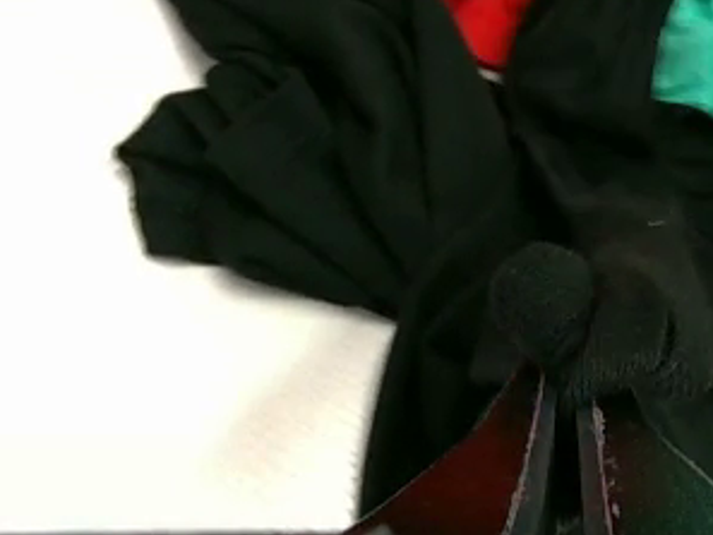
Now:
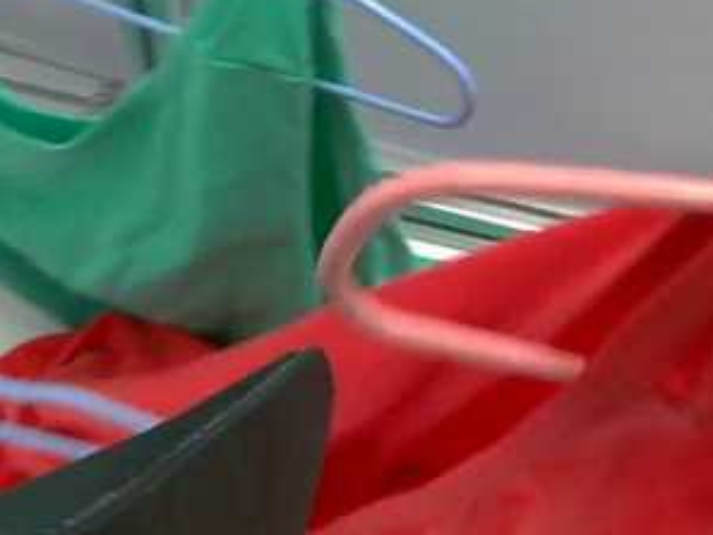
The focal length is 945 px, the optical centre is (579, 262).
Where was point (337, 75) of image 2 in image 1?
out of view
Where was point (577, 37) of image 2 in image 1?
out of view
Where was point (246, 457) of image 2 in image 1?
on the gripper
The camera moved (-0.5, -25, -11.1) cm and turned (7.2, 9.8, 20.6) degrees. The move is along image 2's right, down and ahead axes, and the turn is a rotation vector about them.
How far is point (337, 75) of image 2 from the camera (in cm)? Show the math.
Match in image 1: out of view, so can't triangulate
Estimated depth: about 32.8 cm
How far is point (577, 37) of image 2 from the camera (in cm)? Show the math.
Match in image 1: out of view, so can't triangulate
Estimated depth: about 64.2 cm
